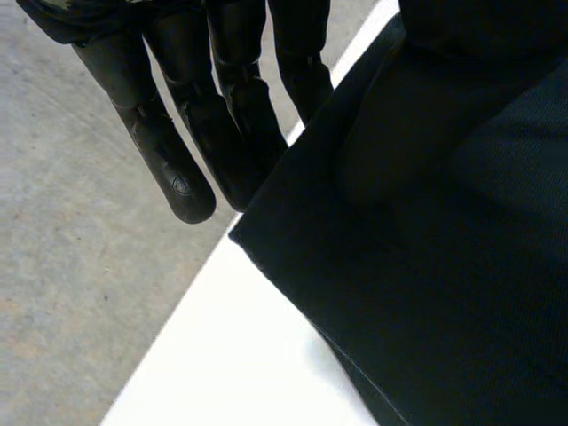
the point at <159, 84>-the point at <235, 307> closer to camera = the point at <235, 307>
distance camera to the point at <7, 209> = 46.8 centimetres
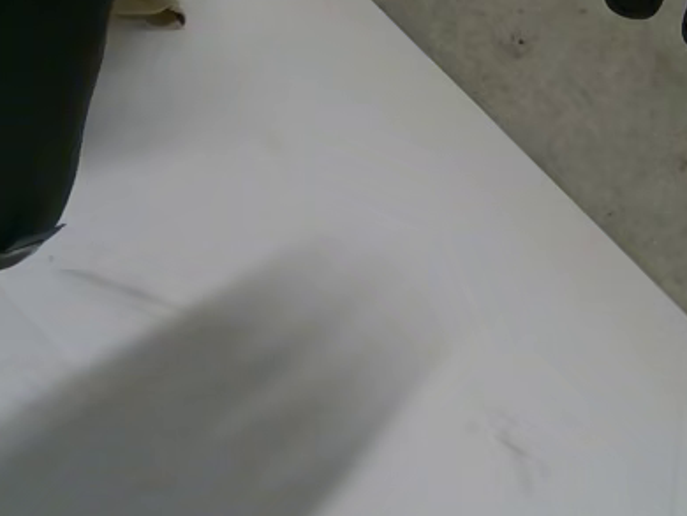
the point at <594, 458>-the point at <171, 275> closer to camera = the point at <171, 275>
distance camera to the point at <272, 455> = 27.6 centimetres
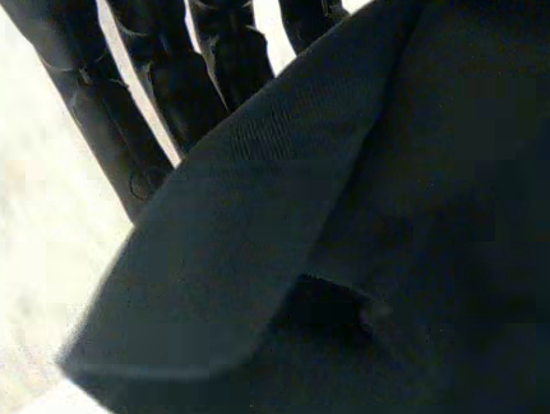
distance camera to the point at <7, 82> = 52.3 centimetres
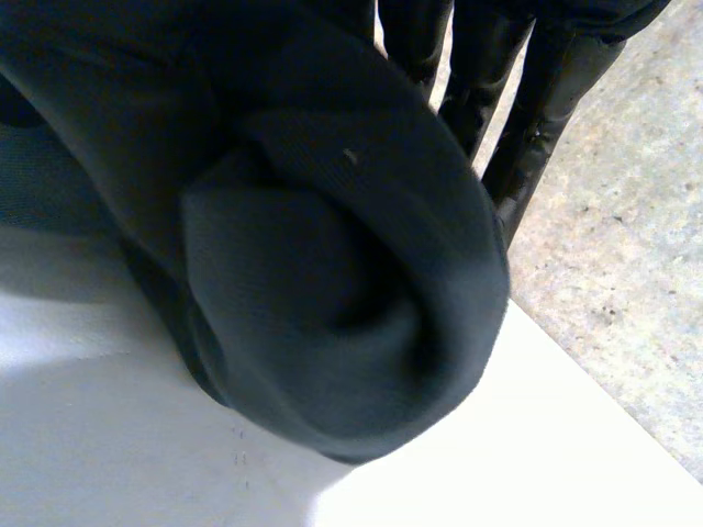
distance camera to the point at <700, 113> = 50.4 centimetres
